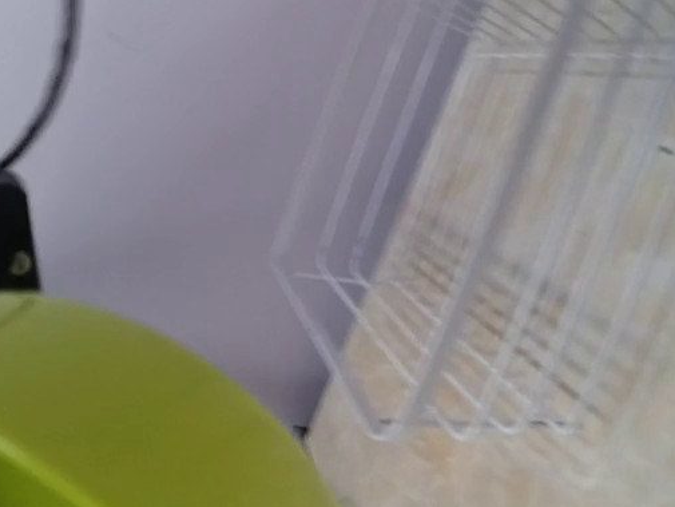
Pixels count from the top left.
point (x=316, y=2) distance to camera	0.601m
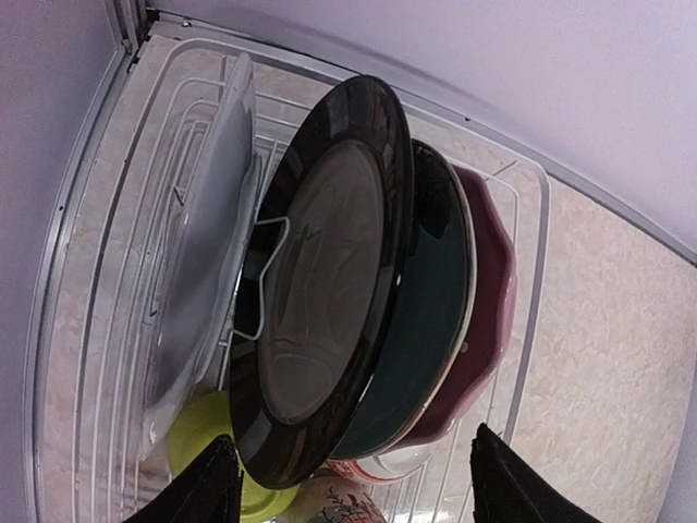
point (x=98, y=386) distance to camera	0.266m
